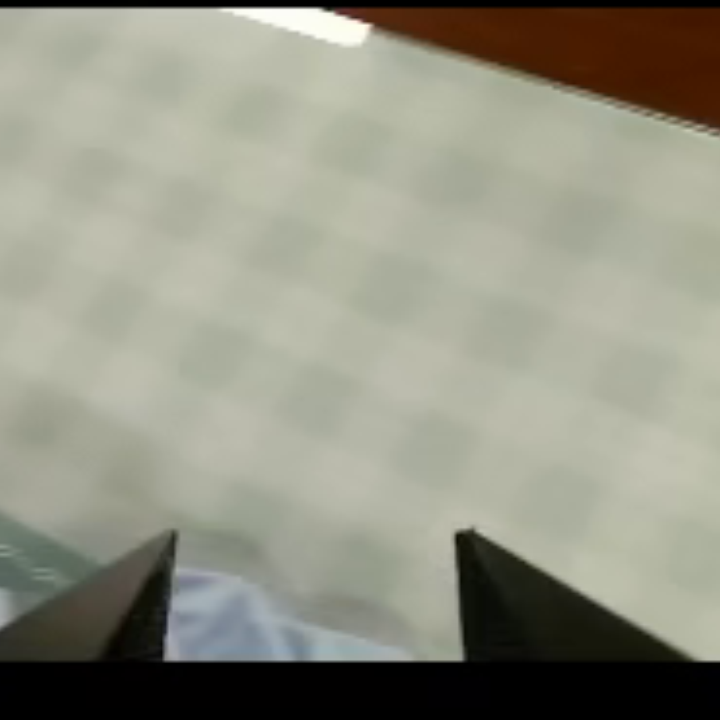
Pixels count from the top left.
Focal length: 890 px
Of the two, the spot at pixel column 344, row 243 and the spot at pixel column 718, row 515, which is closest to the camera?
the spot at pixel column 718, row 515
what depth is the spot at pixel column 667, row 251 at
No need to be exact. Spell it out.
fifty-one centimetres
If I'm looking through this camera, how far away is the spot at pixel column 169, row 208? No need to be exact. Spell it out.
fifty-seven centimetres
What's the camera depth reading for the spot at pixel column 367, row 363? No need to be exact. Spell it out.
fifty-two centimetres
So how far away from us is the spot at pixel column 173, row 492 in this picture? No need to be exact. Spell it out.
fifty-one centimetres
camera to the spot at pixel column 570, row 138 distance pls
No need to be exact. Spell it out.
fifty-four centimetres
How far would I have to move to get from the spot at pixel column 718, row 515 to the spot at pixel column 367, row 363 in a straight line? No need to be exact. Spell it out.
twenty centimetres
